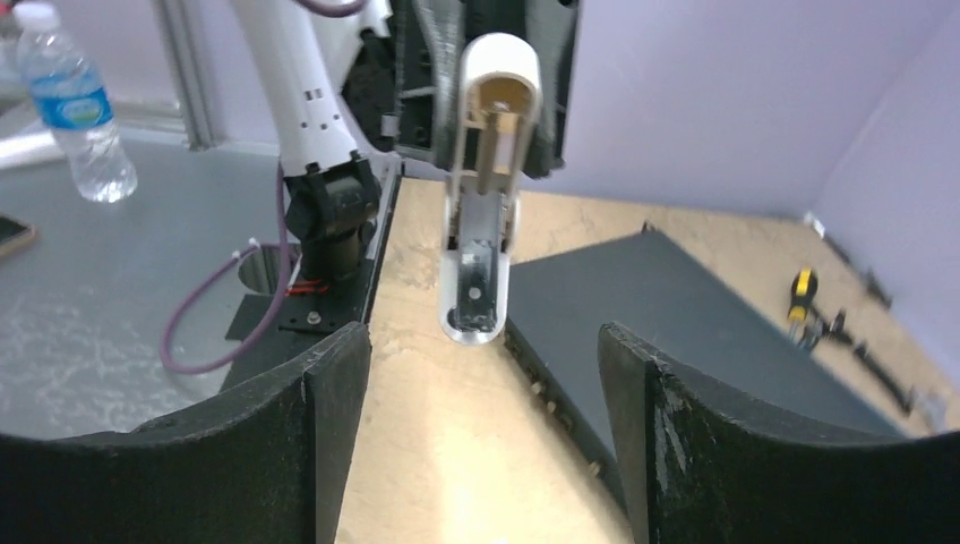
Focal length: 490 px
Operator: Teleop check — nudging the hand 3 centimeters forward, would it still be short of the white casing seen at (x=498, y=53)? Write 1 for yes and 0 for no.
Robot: 1
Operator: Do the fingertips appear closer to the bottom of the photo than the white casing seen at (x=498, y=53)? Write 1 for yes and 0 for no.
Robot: 1
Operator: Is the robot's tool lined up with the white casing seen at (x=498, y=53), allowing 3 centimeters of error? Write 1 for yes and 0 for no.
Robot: 0
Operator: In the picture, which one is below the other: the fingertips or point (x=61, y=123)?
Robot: the fingertips
